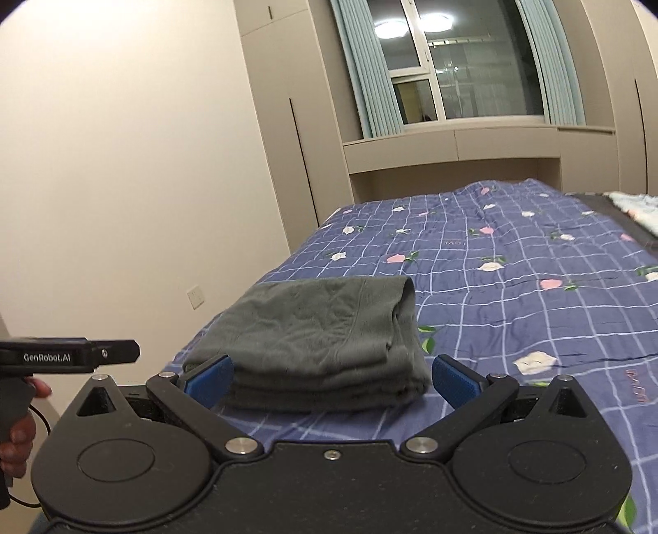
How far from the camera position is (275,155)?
1933 mm

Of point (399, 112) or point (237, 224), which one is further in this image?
point (399, 112)

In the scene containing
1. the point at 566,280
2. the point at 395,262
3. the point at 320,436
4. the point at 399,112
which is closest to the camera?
the point at 320,436

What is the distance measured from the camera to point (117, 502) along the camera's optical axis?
32 mm

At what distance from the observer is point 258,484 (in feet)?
0.145

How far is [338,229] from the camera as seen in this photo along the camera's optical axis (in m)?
1.038

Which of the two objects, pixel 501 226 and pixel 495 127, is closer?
pixel 501 226

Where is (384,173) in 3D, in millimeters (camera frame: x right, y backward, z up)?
(348, -2011, 753)

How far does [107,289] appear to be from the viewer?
945 millimetres

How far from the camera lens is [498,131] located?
143.5 centimetres

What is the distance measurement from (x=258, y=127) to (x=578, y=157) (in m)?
2.096

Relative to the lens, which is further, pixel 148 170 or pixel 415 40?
pixel 415 40

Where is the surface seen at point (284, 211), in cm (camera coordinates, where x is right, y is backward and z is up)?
(-34.7, -209.7, 49.6)

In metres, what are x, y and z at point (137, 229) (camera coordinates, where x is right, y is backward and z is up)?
(-0.824, -1.081, 0.219)

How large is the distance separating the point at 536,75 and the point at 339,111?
1.788 m

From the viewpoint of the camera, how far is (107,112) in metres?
0.870

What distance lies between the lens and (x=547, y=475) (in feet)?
0.127

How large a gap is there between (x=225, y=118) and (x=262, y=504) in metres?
1.942

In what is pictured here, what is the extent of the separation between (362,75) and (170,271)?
1864mm

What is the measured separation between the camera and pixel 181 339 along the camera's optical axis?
1.279 metres

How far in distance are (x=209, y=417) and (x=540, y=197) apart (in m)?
1.210

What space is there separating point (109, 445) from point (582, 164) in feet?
6.992

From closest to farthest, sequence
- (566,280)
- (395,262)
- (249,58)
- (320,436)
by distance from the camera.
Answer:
(320,436) → (566,280) → (395,262) → (249,58)
